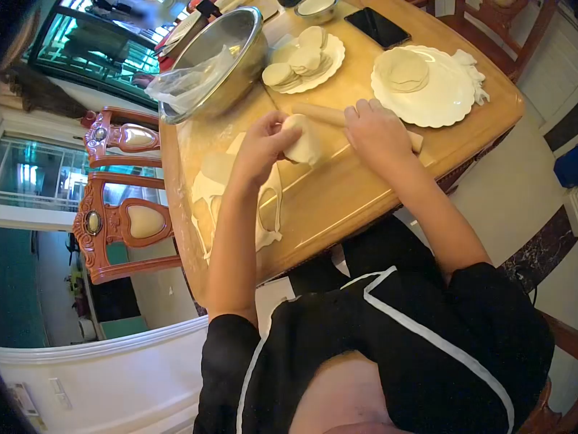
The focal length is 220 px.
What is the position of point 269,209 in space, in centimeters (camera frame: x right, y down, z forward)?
(-3.6, -1.3, 40.9)

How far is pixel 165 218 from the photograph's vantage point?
2.890 feet

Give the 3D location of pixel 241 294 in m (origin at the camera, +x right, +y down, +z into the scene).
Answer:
(-0.075, 0.120, 0.325)

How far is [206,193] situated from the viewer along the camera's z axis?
1.692ft

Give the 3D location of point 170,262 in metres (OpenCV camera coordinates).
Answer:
(-0.393, 0.147, 0.648)

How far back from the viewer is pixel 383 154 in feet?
0.90

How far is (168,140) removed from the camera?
0.66 metres

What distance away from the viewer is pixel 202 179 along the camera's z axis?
0.53m

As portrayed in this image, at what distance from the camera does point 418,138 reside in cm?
26.7

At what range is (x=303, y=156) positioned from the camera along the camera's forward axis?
300 mm

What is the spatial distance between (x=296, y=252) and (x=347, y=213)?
11.3 cm

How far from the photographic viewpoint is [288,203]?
1.287 ft

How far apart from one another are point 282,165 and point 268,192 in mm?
56

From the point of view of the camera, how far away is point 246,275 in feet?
1.08
